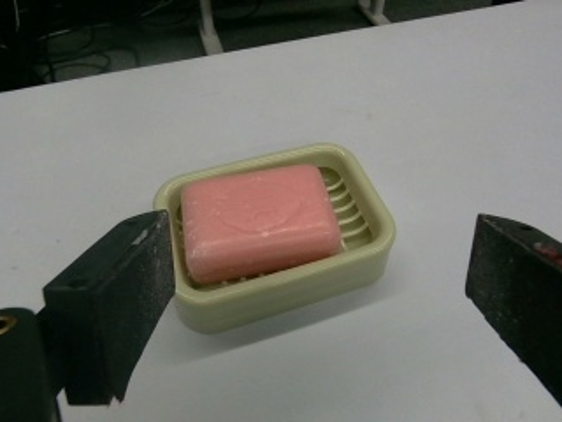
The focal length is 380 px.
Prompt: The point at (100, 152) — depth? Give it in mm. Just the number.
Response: 276

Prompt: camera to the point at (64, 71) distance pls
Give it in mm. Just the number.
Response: 1387

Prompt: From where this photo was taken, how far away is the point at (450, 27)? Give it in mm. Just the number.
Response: 389

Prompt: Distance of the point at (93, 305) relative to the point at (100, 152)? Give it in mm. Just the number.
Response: 243

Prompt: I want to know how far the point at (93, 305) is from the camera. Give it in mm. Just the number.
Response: 62

